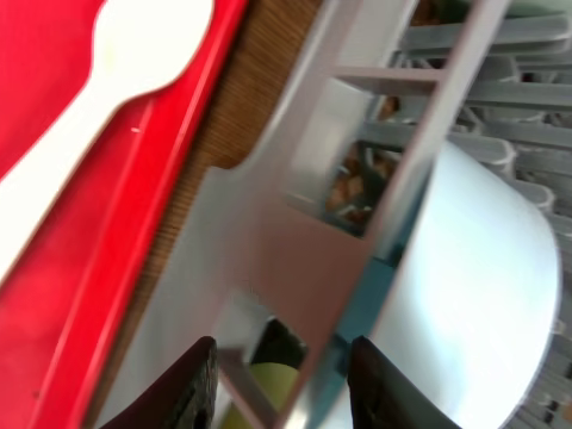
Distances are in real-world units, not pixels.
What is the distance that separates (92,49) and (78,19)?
0.034ft

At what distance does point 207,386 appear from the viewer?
0.272ft

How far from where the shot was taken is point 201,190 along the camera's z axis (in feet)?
0.592

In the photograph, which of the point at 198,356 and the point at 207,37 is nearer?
the point at 198,356

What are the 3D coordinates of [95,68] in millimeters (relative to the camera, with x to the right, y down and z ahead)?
(-67, -52, 135)

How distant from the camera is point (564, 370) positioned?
443 mm

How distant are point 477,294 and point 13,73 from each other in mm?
162

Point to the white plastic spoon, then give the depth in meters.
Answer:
[60, 180], 0.139 meters

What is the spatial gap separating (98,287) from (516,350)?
6.12 inches

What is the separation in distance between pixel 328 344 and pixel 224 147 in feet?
0.355

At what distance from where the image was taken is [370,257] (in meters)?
0.105

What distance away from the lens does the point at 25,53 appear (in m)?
0.130

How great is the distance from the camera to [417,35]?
0.684 ft

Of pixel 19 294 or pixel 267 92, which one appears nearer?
pixel 19 294

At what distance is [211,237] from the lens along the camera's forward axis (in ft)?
0.575

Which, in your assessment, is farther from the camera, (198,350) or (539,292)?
(539,292)

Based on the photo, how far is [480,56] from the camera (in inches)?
4.37

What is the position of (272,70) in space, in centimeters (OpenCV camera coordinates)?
(-0.6, -6.8, 18.2)
